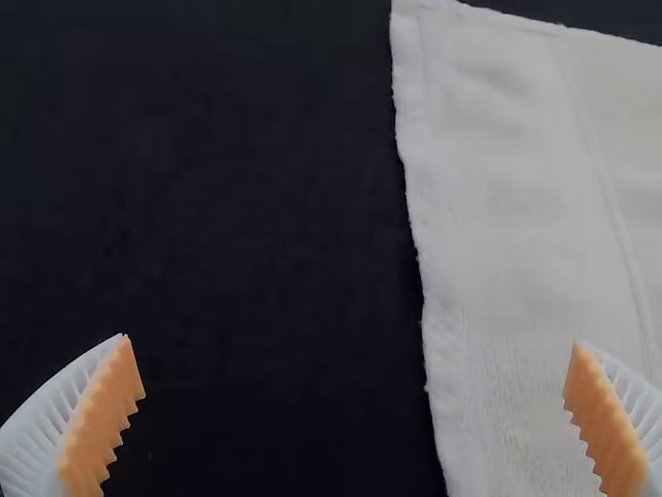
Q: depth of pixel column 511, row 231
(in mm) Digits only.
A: 201
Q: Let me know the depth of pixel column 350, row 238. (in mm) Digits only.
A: 192
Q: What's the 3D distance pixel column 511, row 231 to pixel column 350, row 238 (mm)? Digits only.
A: 59
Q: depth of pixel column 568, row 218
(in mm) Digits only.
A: 206
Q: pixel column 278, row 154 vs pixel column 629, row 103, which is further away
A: pixel column 629, row 103
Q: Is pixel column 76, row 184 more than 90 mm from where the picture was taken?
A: yes
